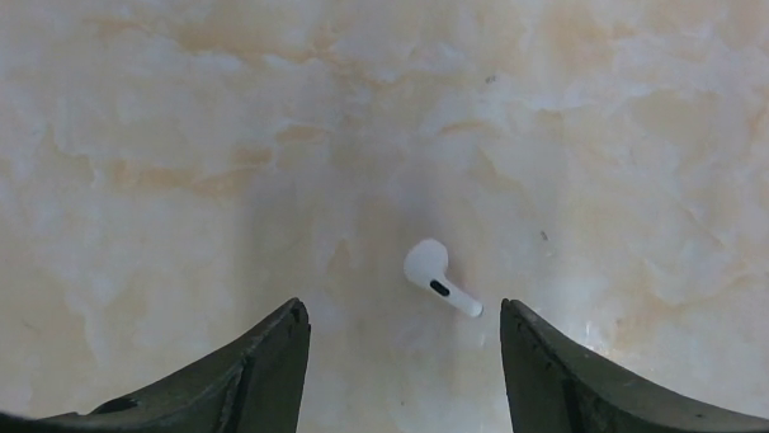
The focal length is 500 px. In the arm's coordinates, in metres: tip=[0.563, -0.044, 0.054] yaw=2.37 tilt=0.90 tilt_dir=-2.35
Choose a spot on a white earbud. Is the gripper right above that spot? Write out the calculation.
White earbud: pixel (428, 258)
Going straight down, the gripper lands at: (405, 306)
Gap right in the picture ~ 0.008 m
Gap up in the picture ~ 0.016 m
Picture right, in the arm's axes = (cos(yaw), sin(yaw)) = (cos(2.37), sin(2.37)) = (-0.717, 0.697)
Picture up, in the arm's axes = (-sin(yaw), cos(yaw)) = (-0.697, -0.717)
Move = gap right * picture right + gap up * picture up = 0.008 * (-0.717, 0.697) + 0.016 * (-0.697, -0.717) = (-0.017, -0.006) m
New position = tip + move = (0.563, -0.044) + (-0.017, -0.006) = (0.546, -0.050) m
Distance to move = sqrt((-0.017)**2 + (-0.006)**2) = 0.018 m
Lined up (within 0.02 m)? 0.018 < 0.02, so yes
